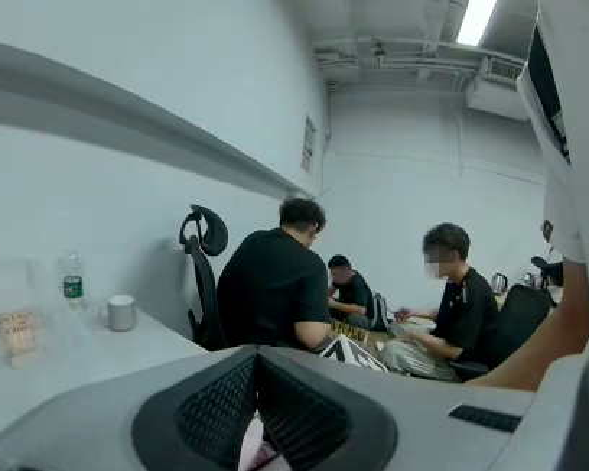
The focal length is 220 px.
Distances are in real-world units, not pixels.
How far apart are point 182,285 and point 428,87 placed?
3621mm

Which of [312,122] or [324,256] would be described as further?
[324,256]

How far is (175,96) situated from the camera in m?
0.643

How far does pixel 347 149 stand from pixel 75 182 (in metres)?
2.903

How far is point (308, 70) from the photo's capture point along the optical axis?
1985 mm

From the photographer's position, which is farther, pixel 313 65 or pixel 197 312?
pixel 313 65

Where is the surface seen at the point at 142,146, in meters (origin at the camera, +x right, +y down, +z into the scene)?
(-0.590, -0.362, 0.700)

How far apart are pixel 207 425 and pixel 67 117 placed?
0.862 metres

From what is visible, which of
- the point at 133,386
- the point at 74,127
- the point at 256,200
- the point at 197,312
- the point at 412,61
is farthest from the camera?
the point at 412,61

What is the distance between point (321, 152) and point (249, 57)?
182.6 centimetres

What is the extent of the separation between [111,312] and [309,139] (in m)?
2.326

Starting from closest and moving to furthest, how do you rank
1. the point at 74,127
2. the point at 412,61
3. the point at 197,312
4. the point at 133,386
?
the point at 133,386 → the point at 74,127 → the point at 197,312 → the point at 412,61

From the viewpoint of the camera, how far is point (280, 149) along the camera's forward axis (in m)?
1.618

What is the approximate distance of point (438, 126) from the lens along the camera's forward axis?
8.196 feet

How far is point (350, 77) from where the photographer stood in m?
2.526

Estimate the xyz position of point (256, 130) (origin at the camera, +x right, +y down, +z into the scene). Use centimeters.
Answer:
(-21.5, -63.5, 123.1)

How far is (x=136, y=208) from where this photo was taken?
72.6cm

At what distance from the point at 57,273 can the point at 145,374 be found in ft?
2.629

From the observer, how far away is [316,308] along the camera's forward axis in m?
0.751

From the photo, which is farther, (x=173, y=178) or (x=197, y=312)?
(x=197, y=312)

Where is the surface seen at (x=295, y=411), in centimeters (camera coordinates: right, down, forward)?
(0.3, 6.8, 7.1)

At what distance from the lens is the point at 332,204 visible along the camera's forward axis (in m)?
2.895

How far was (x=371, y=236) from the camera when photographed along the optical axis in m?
2.760
